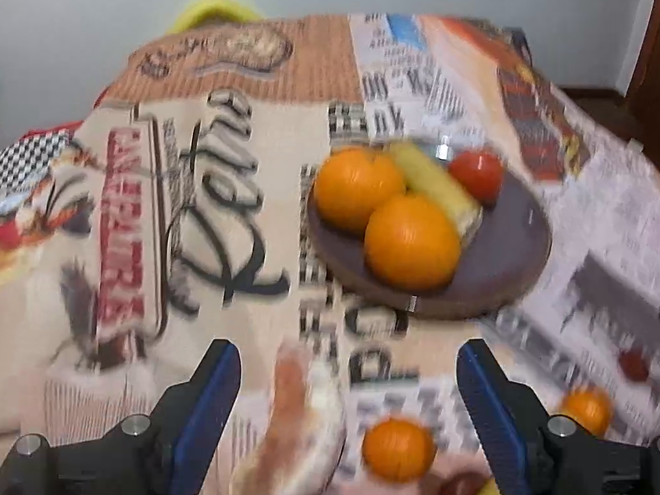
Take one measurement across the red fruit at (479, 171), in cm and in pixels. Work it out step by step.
Actual size ~ 4.3 cm
Endpoints: (461, 153), (499, 191)
Apparent size = sqrt((499 - 461)**2 + (191 - 153)**2) = 54 px
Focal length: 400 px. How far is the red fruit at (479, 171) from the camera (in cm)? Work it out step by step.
Depth = focal length * actual size / apparent size = 400 * 4.3 / 54 = 31.9 cm
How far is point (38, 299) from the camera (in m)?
0.222
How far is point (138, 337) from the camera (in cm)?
21.9
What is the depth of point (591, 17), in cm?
146.4
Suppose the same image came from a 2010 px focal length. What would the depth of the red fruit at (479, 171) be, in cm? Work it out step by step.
Depth = focal length * actual size / apparent size = 2010 * 4.3 / 54 = 160.1 cm
